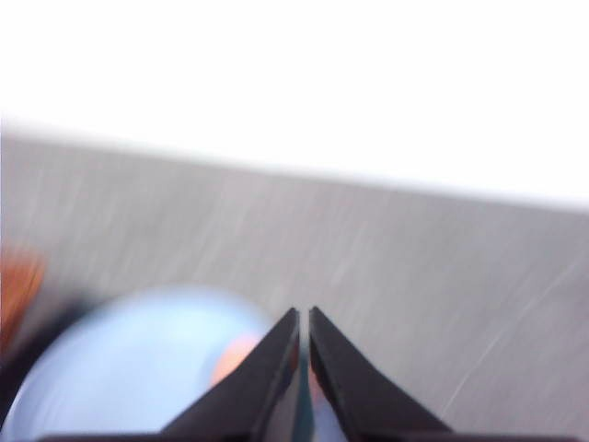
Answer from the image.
### How far does point (471, 213) lie from the point of view of this shot? Use centimetres.
65.5 centimetres

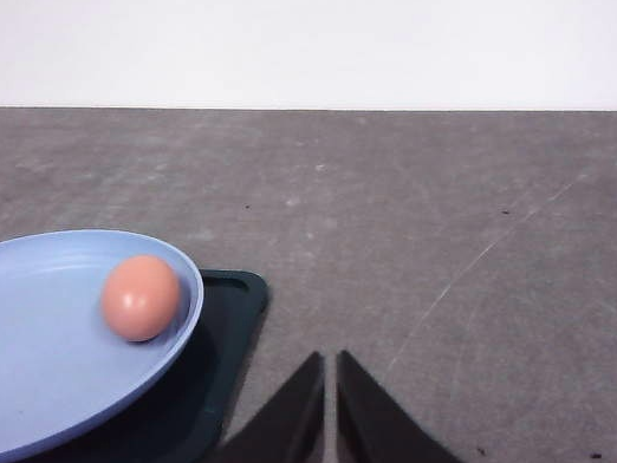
### How far does point (559, 411) lie from the point of view of this shot? Use centimetres.
26.8 centimetres

